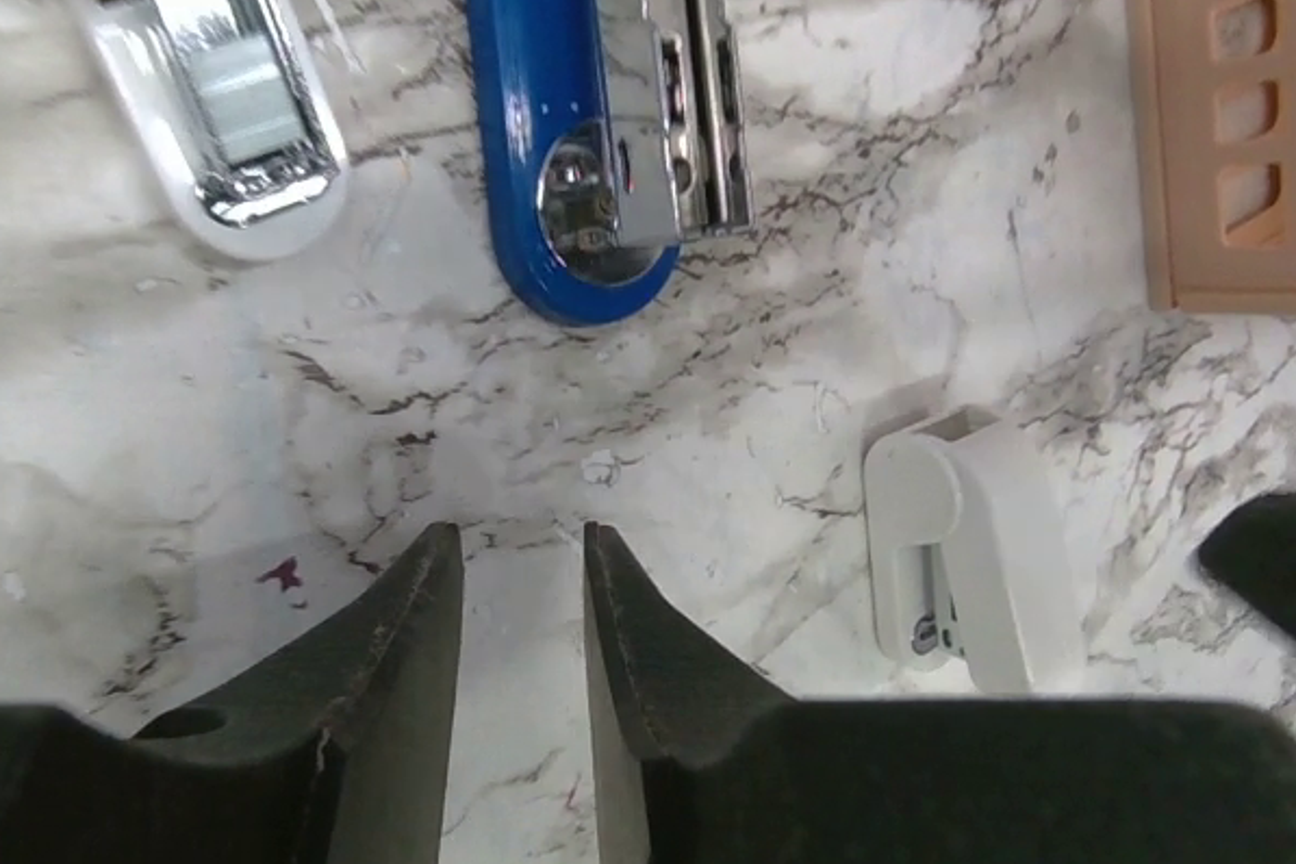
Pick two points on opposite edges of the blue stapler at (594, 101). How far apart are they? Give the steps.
True size: about 4.2 cm
Opposite edges: (480, 114), (739, 86)
Apparent size = sqrt((739 - 480)^2 + (114 - 86)^2) = 261 px
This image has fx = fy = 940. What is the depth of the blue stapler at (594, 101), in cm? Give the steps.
Depth = focal length * true size / apparent size = 940 * 4.2 / 261 = 15.1 cm
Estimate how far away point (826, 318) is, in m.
0.208
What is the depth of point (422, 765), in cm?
10.7
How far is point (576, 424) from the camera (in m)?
0.178
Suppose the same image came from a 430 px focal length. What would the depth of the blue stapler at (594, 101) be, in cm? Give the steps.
Depth = focal length * true size / apparent size = 430 * 4.2 / 261 = 6.9 cm
